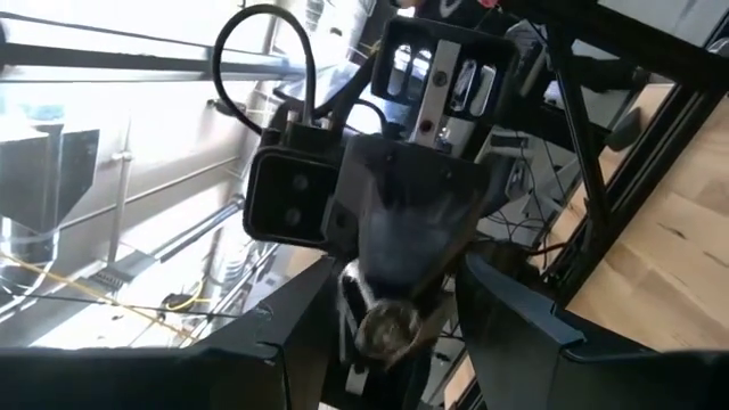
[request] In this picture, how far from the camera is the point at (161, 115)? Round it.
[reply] 3.3 m
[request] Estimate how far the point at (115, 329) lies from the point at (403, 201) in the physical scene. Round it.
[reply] 4.1 m
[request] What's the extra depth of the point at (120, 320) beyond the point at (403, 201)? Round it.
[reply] 3.3 m
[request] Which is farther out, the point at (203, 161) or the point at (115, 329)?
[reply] the point at (203, 161)
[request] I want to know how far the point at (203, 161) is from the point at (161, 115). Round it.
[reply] 1.0 m
